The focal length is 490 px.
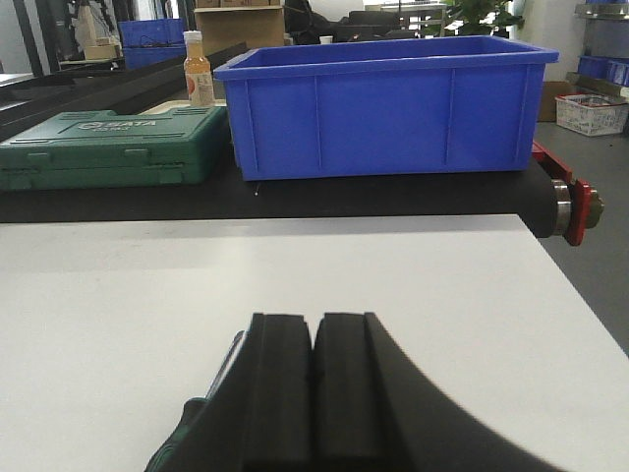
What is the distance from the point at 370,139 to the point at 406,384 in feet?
2.178

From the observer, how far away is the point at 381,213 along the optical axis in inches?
28.43

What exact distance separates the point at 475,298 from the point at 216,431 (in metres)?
0.480

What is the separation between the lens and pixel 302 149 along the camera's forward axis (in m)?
0.746

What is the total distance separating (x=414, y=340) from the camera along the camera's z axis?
0.460m

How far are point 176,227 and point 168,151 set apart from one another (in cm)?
12.2

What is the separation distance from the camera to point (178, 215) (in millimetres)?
755

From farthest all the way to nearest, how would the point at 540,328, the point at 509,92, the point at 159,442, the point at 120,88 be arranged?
the point at 120,88, the point at 509,92, the point at 540,328, the point at 159,442

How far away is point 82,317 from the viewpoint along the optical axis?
529 millimetres

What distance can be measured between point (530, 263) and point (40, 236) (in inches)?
26.41

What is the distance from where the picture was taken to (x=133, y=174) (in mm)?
775

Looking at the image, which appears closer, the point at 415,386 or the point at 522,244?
the point at 415,386

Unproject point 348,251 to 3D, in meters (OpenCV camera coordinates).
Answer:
(0.046, 0.040, 0.631)

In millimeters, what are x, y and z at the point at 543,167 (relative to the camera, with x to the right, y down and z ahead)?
(366, -83, 783)

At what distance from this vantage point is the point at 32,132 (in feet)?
2.823

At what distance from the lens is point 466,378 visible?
1.357 ft

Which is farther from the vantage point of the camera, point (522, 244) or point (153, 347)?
point (522, 244)
